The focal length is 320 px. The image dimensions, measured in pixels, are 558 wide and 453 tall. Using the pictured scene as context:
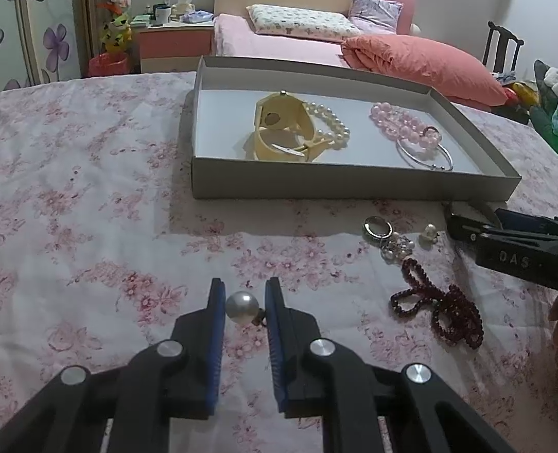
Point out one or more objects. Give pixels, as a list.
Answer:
- bangle [473,205]
- ring [377,228]

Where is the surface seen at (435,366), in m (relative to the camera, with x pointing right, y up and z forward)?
(0.093, -0.082, 0.157)

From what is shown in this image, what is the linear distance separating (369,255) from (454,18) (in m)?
2.934

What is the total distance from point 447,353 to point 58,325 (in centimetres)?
22.4

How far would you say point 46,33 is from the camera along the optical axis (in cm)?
102.7

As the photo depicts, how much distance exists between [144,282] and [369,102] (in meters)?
0.342

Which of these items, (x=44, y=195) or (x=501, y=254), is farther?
(x=44, y=195)

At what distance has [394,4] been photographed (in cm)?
177.8

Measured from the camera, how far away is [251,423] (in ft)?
0.411

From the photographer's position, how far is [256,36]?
57.56 inches

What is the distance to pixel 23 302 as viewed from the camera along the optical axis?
0.442 feet

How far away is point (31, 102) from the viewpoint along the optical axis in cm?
27.9

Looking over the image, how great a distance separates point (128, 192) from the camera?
8.16 inches

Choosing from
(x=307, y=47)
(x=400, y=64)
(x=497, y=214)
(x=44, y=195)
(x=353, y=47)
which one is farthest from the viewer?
(x=307, y=47)

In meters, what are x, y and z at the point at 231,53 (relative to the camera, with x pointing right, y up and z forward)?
(-0.198, 0.766, 1.246)

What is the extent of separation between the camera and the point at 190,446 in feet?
0.369

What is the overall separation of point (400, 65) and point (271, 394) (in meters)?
1.225

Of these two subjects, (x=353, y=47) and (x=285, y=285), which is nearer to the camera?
(x=285, y=285)
